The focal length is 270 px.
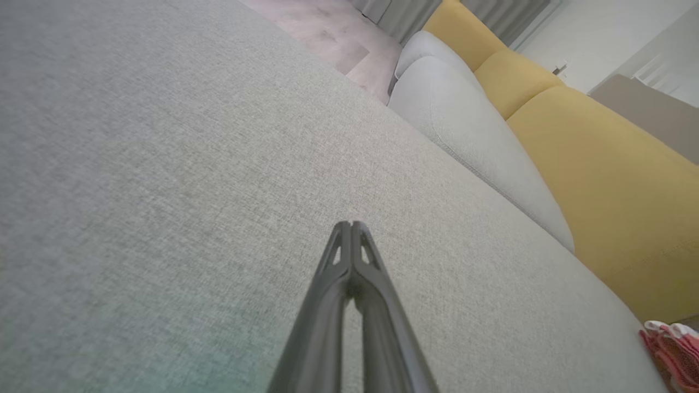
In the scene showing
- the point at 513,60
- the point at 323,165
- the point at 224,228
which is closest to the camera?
the point at 224,228

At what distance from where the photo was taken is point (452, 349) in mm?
160

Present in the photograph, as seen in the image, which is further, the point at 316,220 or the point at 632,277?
the point at 632,277

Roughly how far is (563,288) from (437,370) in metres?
0.254

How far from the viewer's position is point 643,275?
619 millimetres

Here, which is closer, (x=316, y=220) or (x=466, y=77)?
(x=316, y=220)

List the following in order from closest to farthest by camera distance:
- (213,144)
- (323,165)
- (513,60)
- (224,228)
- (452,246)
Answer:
(224,228)
(213,144)
(323,165)
(452,246)
(513,60)

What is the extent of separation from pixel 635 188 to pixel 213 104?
3.370 feet

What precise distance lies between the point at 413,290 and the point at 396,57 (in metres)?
2.852

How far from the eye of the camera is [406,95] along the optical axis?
0.973 metres

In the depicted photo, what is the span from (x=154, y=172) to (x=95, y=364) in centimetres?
8.1

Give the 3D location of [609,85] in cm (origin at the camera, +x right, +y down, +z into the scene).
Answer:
(142.8, -67.6, 139.5)

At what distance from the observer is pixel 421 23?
3.006 m

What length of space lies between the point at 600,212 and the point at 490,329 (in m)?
0.848

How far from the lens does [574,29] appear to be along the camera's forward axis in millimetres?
1999

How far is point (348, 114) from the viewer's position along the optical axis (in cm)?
26.9

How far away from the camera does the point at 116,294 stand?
0.310ft

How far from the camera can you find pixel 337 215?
17.1 cm

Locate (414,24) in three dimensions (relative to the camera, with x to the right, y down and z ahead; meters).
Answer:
(0.753, -2.125, 3.025)

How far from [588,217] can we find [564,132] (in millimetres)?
476

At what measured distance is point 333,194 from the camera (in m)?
0.181

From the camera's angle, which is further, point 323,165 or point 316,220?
point 323,165

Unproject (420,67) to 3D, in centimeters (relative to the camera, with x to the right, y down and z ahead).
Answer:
(32.0, -63.4, 118.7)
